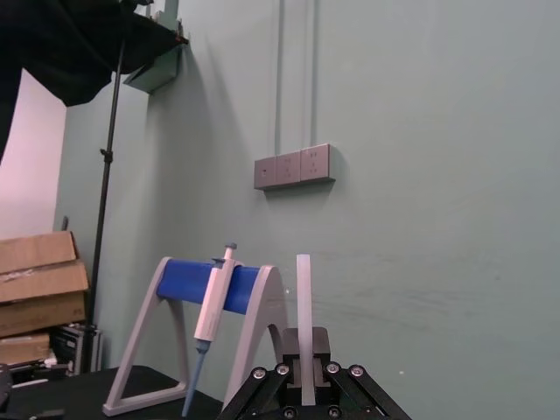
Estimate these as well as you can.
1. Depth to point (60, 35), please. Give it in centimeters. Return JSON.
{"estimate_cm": 111}
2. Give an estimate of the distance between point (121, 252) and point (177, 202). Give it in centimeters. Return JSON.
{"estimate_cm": 50}
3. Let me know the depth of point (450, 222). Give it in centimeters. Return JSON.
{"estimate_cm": 69}
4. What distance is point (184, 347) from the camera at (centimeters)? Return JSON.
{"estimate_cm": 69}
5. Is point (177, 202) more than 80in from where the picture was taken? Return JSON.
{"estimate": false}
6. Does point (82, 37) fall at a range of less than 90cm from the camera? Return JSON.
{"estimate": false}
